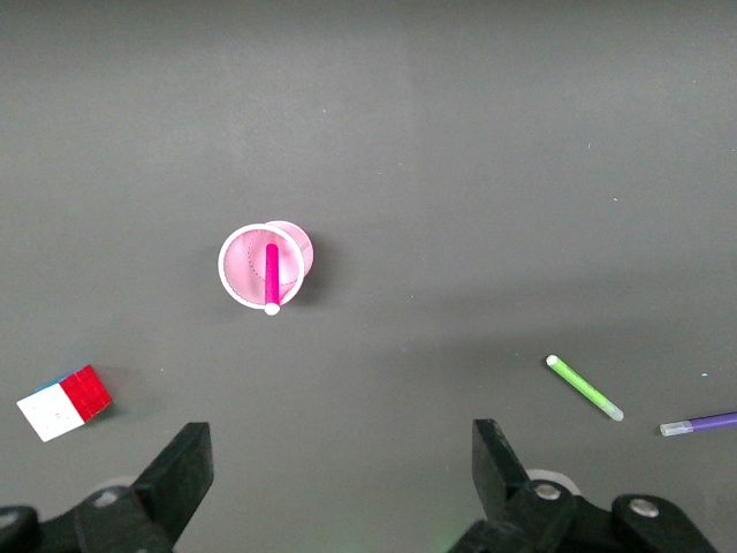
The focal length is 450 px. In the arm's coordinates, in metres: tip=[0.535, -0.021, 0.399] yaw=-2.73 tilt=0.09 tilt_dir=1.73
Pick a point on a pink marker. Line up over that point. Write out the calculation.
Pink marker: at (272, 305)
Spot straight below the gripper: (371, 275)
Error right in the image: about -0.098 m
Error up in the image: about -0.011 m
Image right, in the arm's axes = (cos(yaw), sin(yaw)) = (cos(-2.73), sin(-2.73)) = (-0.916, -0.400)
Image up, in the arm's axes = (-sin(yaw), cos(yaw)) = (0.400, -0.916)
Move = error right * image right + error up * image up = -0.098 * (-0.916, -0.400) + (-0.011) * (0.400, -0.916) = (0.085, 0.049) m
Goal = tip + move = (0.535, -0.021) + (0.085, 0.049) = (0.620, 0.028) m
Length of the move = sqrt(0.085^2 + 0.049^2) = 0.098 m
Lined up to begin with (within 0.02 m)? 0.098 >= 0.02, so no
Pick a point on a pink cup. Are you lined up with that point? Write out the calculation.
Pink cup: at (242, 262)
Spot straight below the gripper: (371, 275)
Error right in the image: about -0.148 m
Error up in the image: about 0.026 m
Image right, in the arm's axes = (cos(yaw), sin(yaw)) = (cos(-2.73), sin(-2.73)) = (-0.916, -0.400)
Image up, in the arm's axes = (-sin(yaw), cos(yaw)) = (0.400, -0.916)
Move = error right * image right + error up * image up = -0.148 * (-0.916, -0.400) + 0.026 * (0.400, -0.916) = (0.146, 0.035) m
Goal = tip + move = (0.535, -0.021) + (0.146, 0.035) = (0.681, 0.014) m
Length of the move = sqrt(0.146^2 + 0.035^2) = 0.150 m
Lined up (within 0.02 m)? 0.150 >= 0.02, so no
